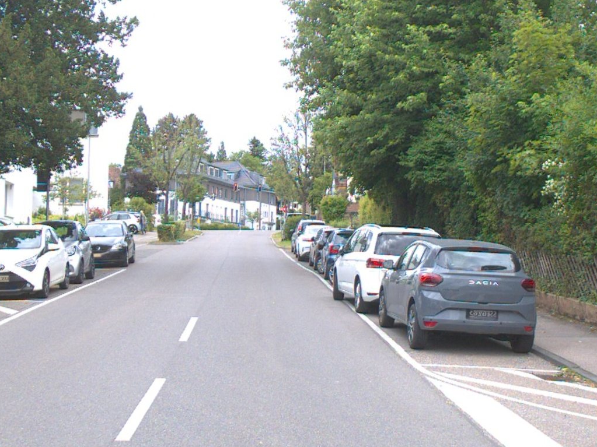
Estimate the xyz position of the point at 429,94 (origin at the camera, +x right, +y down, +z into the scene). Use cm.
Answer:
(393, -370, 2839)

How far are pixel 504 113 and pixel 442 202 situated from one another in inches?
320

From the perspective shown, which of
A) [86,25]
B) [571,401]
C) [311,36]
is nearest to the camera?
[571,401]

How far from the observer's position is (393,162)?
3242cm

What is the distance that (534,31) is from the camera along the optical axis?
21761mm

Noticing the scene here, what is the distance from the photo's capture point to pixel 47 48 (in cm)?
2483

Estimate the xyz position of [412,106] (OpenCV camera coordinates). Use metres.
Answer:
(3.29, -3.23, 27.42)

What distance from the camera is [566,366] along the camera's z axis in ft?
39.8

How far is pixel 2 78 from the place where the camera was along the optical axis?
77.3ft

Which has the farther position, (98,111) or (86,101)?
(98,111)

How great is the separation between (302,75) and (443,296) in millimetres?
22955

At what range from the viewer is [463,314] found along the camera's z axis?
12966 mm

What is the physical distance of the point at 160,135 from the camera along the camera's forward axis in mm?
55176

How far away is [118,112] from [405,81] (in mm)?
8778

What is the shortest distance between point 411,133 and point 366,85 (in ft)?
6.78

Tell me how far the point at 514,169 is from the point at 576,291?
334 cm

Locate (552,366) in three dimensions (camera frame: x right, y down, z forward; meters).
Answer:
(3.29, 1.77, 12.28)

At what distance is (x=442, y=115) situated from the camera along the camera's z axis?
2760 cm

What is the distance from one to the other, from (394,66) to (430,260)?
1542 centimetres

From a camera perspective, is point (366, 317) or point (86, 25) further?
point (86, 25)

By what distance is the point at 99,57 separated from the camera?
29307mm

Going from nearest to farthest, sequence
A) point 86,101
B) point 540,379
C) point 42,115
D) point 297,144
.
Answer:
1. point 540,379
2. point 42,115
3. point 86,101
4. point 297,144

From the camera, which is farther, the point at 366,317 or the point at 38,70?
the point at 38,70
